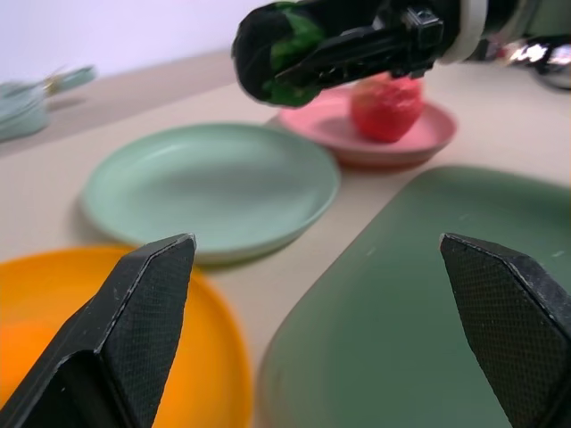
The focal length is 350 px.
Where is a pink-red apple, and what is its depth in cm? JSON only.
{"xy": [385, 105], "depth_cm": 33.9}
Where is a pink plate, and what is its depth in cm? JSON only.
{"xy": [423, 134], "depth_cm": 38.5}
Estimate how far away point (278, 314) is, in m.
0.193
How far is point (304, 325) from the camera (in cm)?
18.7
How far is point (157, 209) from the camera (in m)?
0.264
